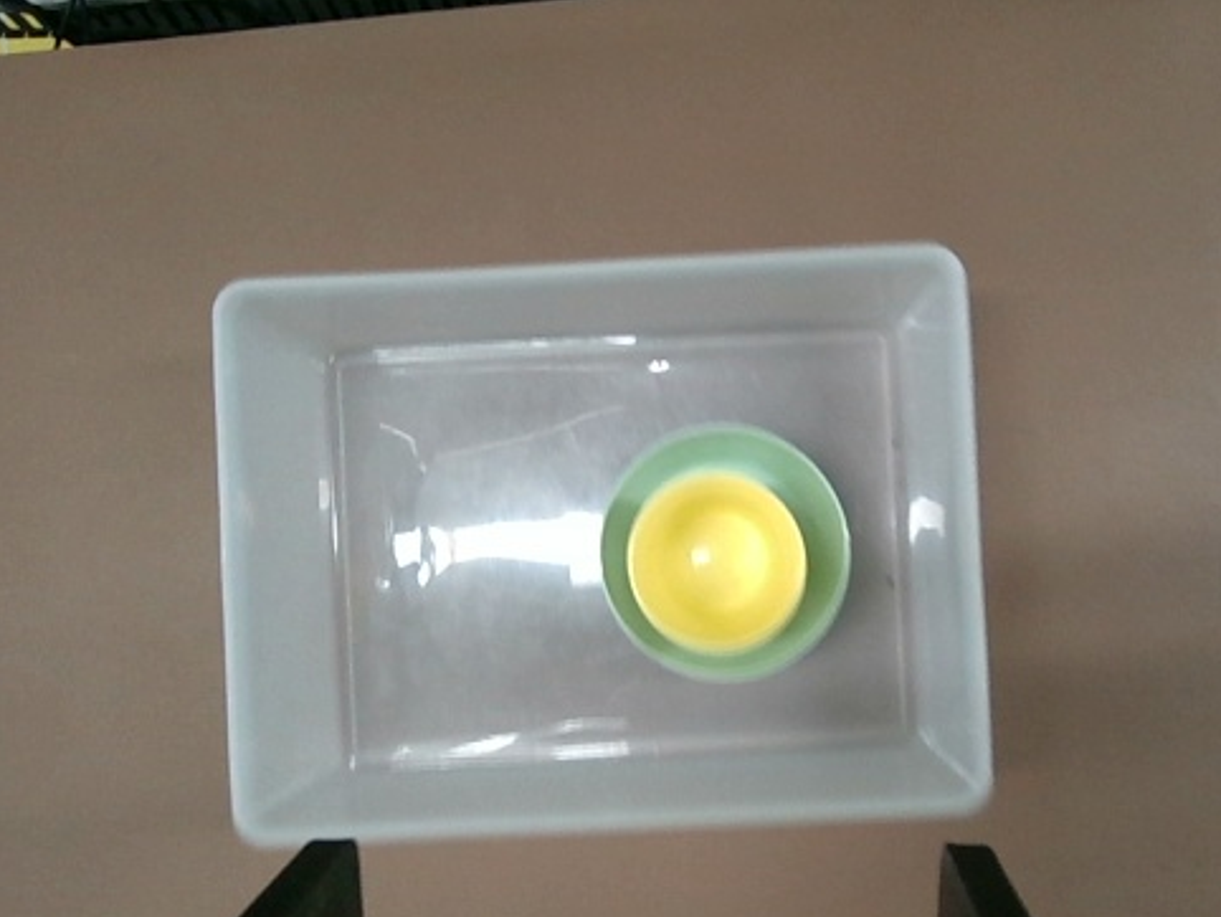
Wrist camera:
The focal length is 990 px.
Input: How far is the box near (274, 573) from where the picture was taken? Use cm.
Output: 44.5 cm
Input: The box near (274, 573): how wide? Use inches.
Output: 12.5 in
